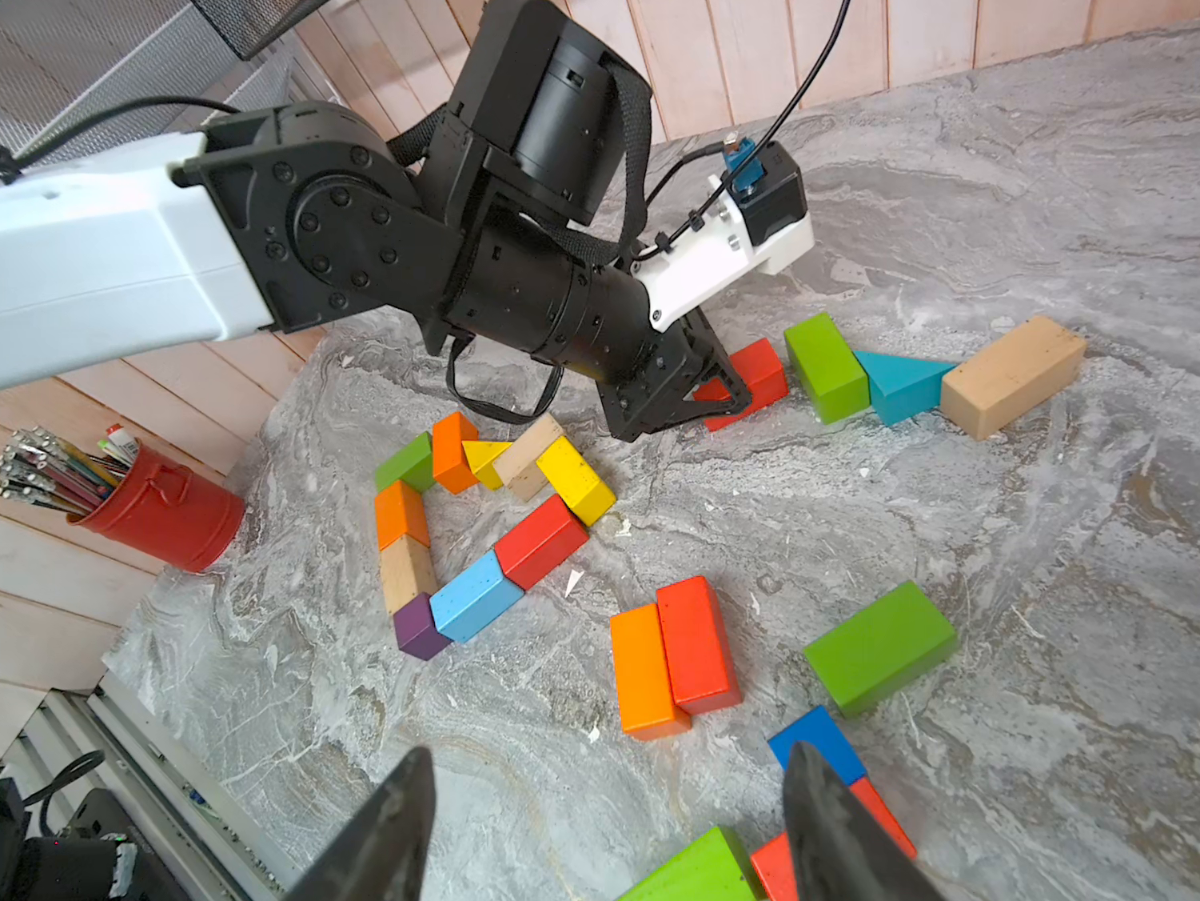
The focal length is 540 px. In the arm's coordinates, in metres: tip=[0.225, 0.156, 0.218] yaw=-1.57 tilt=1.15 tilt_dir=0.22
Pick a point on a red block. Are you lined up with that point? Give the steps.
Red block: pixel (550, 535)
Going straight down, the gripper lands at: (810, 850)
Error right in the image ~ -0.131 m
Error up in the image ~ 0.165 m
Image right, in the arm's axes = (cos(yaw), sin(yaw)) = (cos(-1.57), sin(-1.57)) = (0.001, -1.000)
Image up, in the arm's axes = (-sin(yaw), cos(yaw)) = (1.000, 0.001)
Move = error right * image right + error up * image up = -0.131 * (0.001, -1.000) + 0.165 * (1.000, 0.001) = (0.165, 0.131) m
New position = tip + move = (0.225, 0.156) + (0.165, 0.131) = (0.390, 0.287) m
Length of the move = sqrt(0.165**2 + 0.131**2) = 0.211 m
Lined up (within 0.02 m)? 0.211 >= 0.02, so no
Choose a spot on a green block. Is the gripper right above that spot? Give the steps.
Green block: pixel (896, 639)
Going straight down, the gripper lands at: (810, 850)
Error right in the image ~ 0.058 m
Error up in the image ~ 0.073 m
Image right, in the arm's axes = (cos(yaw), sin(yaw)) = (cos(-1.57), sin(-1.57)) = (0.001, -1.000)
Image up, in the arm's axes = (-sin(yaw), cos(yaw)) = (1.000, 0.001)
Move = error right * image right + error up * image up = 0.058 * (0.001, -1.000) + 0.073 * (1.000, 0.001) = (0.073, -0.058) m
New position = tip + move = (0.225, 0.156) + (0.073, -0.058) = (0.298, 0.098) m
Length of the move = sqrt(0.073**2 + (-0.058)**2) = 0.093 m
Lined up (within 0.02 m)? 0.093 >= 0.02, so no
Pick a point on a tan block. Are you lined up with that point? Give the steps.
Tan block: pixel (1024, 366)
Going straight down, the gripper lands at: (810, 850)
Error right in the image ~ 0.153 m
Error up in the image ~ 0.193 m
Image right, in the arm's axes = (cos(yaw), sin(yaw)) = (cos(-1.57), sin(-1.57)) = (0.001, -1.000)
Image up, in the arm's axes = (-sin(yaw), cos(yaw)) = (1.000, 0.001)
Move = error right * image right + error up * image up = 0.153 * (0.001, -1.000) + 0.193 * (1.000, 0.001) = (0.193, -0.153) m
New position = tip + move = (0.225, 0.156) + (0.193, -0.153) = (0.418, 0.003) m
Length of the move = sqrt(0.193**2 + (-0.153)**2) = 0.246 m
Lined up (within 0.02 m)? 0.246 >= 0.02, so no
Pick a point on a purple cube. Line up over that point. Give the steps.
Purple cube: pixel (422, 642)
Going straight down, the gripper lands at: (810, 850)
Error right in the image ~ -0.234 m
Error up in the image ~ 0.114 m
Image right, in the arm's axes = (cos(yaw), sin(yaw)) = (cos(-1.57), sin(-1.57)) = (0.001, -1.000)
Image up, in the arm's axes = (-sin(yaw), cos(yaw)) = (1.000, 0.001)
Move = error right * image right + error up * image up = -0.234 * (0.001, -1.000) + 0.114 * (1.000, 0.001) = (0.114, 0.234) m
New position = tip + move = (0.225, 0.156) + (0.114, 0.234) = (0.339, 0.390) m
Length of the move = sqrt(0.114**2 + 0.234**2) = 0.260 m
Lined up to begin with (within 0.02 m)? 0.260 >= 0.02, so no
